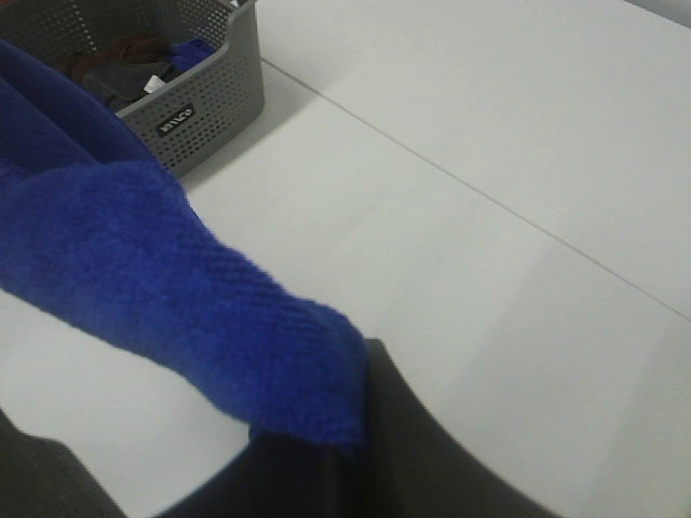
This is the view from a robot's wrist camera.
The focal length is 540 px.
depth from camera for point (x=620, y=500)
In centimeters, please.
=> 53.7 cm
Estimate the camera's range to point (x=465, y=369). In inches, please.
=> 23.8 in
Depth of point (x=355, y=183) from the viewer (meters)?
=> 0.743 m
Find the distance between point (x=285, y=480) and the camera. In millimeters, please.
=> 68 mm
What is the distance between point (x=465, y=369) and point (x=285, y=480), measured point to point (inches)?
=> 22.4 in
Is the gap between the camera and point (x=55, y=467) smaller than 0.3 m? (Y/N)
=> N
